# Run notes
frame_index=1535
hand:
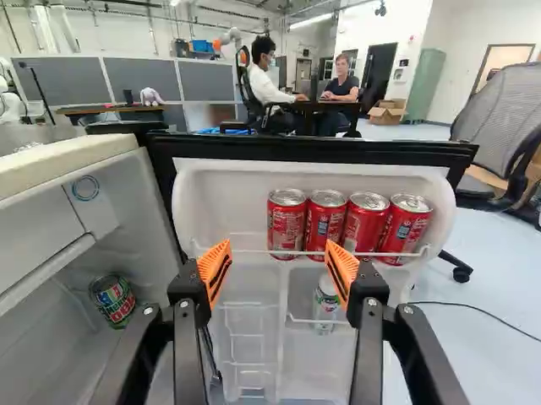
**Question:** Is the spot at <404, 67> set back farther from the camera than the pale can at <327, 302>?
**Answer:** Yes

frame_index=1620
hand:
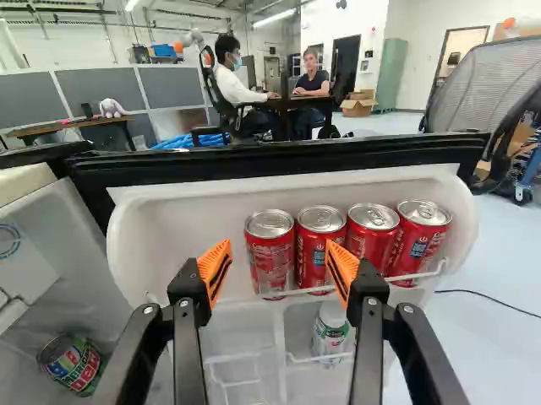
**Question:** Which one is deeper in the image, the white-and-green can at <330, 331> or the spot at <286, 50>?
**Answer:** spot at <286, 50>

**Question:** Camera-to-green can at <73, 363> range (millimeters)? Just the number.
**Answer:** 297

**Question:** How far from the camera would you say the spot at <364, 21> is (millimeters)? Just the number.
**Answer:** 5458

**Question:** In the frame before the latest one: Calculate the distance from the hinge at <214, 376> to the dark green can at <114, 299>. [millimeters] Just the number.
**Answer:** 389

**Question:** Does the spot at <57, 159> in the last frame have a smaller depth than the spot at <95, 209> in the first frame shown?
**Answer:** Yes

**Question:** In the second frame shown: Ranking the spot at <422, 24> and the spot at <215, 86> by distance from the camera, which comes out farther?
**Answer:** spot at <422, 24>

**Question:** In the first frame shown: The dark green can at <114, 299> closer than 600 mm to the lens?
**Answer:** Yes

